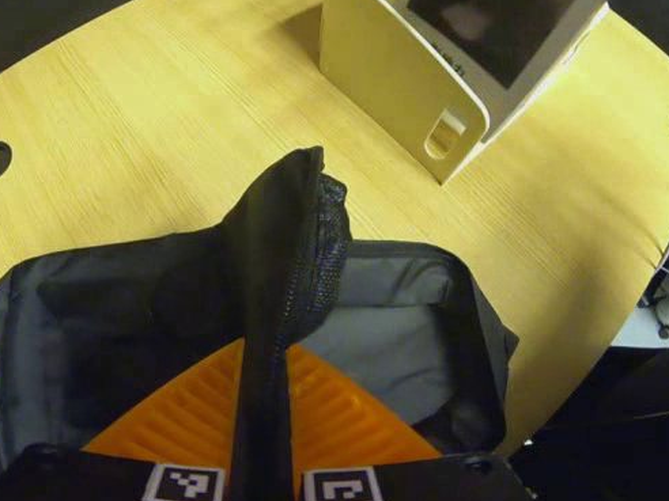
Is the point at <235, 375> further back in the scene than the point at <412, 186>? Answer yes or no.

No.

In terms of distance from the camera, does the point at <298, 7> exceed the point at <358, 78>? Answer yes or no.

Yes.

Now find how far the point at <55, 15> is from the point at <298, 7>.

33.4 cm.

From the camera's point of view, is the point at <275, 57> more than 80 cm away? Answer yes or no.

No.

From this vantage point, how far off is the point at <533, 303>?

43.9 cm.

